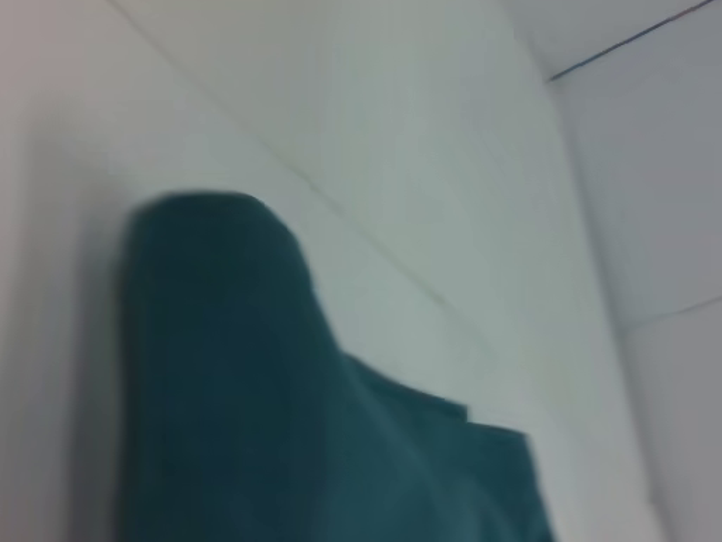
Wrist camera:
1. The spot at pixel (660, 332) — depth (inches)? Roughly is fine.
36 inches
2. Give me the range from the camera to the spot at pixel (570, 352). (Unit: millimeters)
762 millimeters
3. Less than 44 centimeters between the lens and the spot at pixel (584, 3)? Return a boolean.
false
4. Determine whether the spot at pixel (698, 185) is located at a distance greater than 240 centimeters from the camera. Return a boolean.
false
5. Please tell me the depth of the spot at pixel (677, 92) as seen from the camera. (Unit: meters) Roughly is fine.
1.02 meters
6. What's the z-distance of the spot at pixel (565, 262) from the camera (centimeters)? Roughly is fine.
88 centimeters
